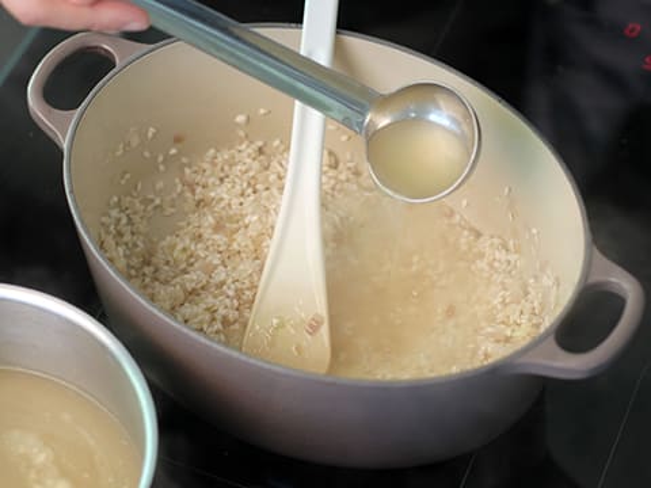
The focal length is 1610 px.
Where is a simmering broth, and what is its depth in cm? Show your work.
Location: (368, 259)
Edges: (111, 206), (547, 316)
Size in pixels = √((547 - 111)² + (316 - 206)²) = 450 px
Real size ≈ 27.7 cm
Depth = focal length · real size / size in pixels = 1610 · 27.7 / 450 = 99.1 cm
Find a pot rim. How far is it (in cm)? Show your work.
Location: (300, 373)
Edges: (64, 170), (581, 288)
Size in pixels = √((581 - 64)² + (288 - 170)²) = 530 px
Real size ≈ 26.8 cm
Depth = focal length · real size / size in pixels = 1610 · 26.8 / 530 = 81.4 cm
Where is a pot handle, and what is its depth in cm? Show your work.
Location: (606, 347)
Edges: (547, 376), (635, 279)
Size in pixels = √((635 - 547)² + (376 - 279)²) = 131 px
Real size ≈ 6.6 cm
Depth = focal length · real size / size in pixels = 1610 · 6.6 / 131 = 81.1 cm
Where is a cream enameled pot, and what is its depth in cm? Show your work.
Location: (300, 395)
Edges: (29, 102), (593, 373)
Size in pixels = √((593 - 29)² + (373 - 102)²) = 626 px
Real size ≈ 34.1 cm
Depth = focal length · real size / size in pixels = 1610 · 34.1 / 626 = 87.7 cm
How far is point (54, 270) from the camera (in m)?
0.967
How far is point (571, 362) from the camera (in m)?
0.812
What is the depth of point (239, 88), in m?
1.026
